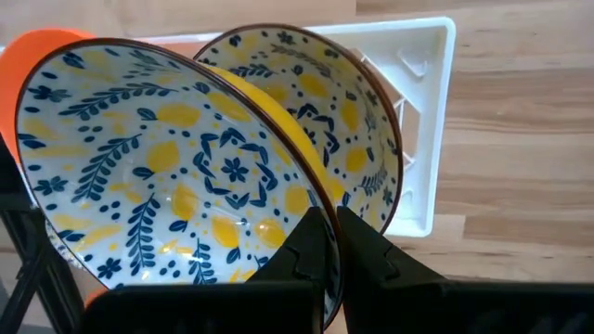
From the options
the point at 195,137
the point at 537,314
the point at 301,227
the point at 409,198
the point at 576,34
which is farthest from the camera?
the point at 576,34

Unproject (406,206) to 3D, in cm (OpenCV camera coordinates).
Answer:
(7.2, 2.7, 21.1)

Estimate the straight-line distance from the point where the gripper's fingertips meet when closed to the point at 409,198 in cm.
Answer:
11.8

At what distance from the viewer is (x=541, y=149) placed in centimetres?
31.2

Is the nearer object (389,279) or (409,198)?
(389,279)

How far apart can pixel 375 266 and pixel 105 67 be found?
107mm

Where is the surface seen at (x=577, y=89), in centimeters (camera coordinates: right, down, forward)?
(26.4, -7.6, 28.7)

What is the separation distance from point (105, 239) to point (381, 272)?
141 mm

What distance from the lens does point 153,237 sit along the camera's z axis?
151mm

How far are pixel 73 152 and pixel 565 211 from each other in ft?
1.449

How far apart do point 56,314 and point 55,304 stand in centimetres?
2.4

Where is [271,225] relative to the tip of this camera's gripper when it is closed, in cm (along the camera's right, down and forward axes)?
(-2.6, 0.9, 3.2)

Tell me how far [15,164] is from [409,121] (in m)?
0.571

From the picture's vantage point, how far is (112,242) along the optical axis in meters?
0.145

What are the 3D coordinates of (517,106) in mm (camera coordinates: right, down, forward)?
(217, -63, 302)

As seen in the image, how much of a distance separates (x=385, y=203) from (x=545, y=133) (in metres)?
0.271

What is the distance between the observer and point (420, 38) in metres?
0.169

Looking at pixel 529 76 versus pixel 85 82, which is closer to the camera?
pixel 85 82

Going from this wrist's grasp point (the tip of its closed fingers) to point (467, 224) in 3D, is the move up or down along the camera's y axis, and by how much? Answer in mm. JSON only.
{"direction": "down", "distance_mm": 50}

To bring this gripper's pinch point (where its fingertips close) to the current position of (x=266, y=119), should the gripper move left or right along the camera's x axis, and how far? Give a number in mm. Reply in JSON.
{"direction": "left", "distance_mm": 21}

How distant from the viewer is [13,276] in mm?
573

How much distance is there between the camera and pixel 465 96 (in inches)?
12.19

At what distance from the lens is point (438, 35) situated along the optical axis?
0.165 meters

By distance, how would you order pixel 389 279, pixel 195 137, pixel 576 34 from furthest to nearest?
pixel 576 34 > pixel 195 137 > pixel 389 279

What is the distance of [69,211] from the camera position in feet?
0.453

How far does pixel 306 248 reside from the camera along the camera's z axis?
7.1cm

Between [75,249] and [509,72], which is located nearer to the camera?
[75,249]
